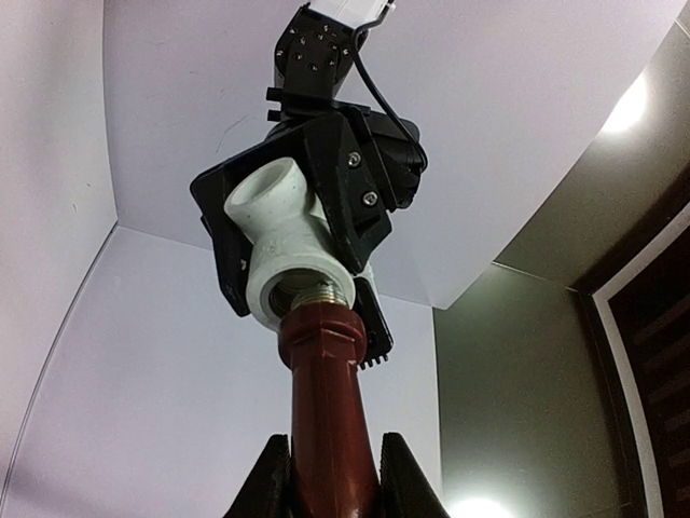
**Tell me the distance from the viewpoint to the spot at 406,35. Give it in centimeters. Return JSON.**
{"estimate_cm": 52.4}

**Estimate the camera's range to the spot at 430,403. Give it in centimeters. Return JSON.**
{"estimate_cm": 88.5}

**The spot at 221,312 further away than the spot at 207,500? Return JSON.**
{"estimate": true}

